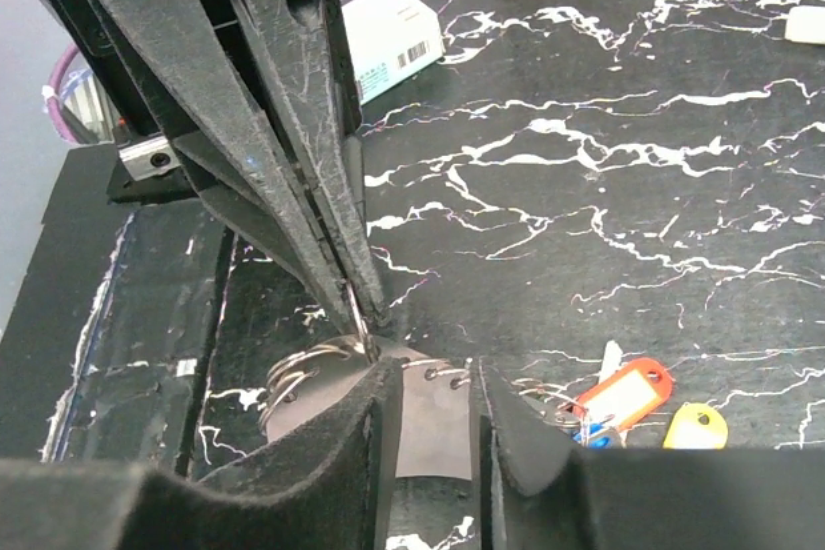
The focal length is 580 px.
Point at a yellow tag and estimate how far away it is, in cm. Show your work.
Location: (699, 428)
Opposite edges: (671, 426), (725, 426)
Size in the image = 725 - 671 = 54 px
True size ≈ 2.3 cm
Depth = focal length * true size / size in the image = 580 * 2.3 / 54 = 24.7 cm
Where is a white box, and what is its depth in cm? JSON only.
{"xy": [393, 28], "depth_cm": 35.7}
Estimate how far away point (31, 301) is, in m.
0.327
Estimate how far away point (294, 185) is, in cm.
14.3
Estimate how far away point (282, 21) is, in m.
0.134
